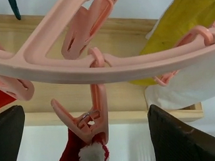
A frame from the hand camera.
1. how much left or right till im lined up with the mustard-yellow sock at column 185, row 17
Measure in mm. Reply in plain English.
The left/right gap between the gripper fingers and the mustard-yellow sock at column 185, row 17 measures 112 mm to the right.
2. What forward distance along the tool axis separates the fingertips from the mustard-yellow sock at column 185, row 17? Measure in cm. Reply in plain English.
In the pointing direction, the distance still to close between the jaws and the mustard-yellow sock at column 185, row 17 is 14.6 cm.
